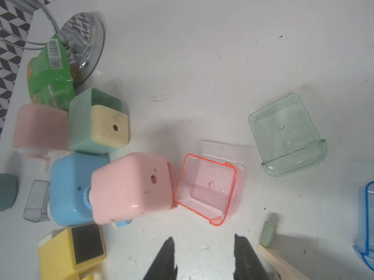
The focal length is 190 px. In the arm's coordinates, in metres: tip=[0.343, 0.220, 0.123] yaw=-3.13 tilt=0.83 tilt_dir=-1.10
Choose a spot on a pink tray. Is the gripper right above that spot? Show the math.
Pink tray: pixel (206, 190)
Where the gripper would land: (243, 217)
Error right in the picture ≈ -0.039 m
Error up in the picture ≈ 0.024 m
Picture right, in the arm's axes = (cos(yaw), sin(yaw)) = (cos(-3.13), sin(-3.13)) = (-1.000, -0.012)
Picture up, in the arm's axes = (-sin(yaw), cos(yaw)) = (0.012, -1.000)
Move = error right · picture right + error up · picture up = -0.039 · (-1.000, -0.012) + 0.024 · (0.012, -1.000) = (0.039, -0.024) m
Target = tip + move = (0.343, 0.220) + (0.039, -0.024) = (0.382, 0.196) m
Distance to move = √(0.039² + (-0.024)²) = 0.046 m
Lined up (within 0.02 m)? 0.046 ≥ 0.02, so no
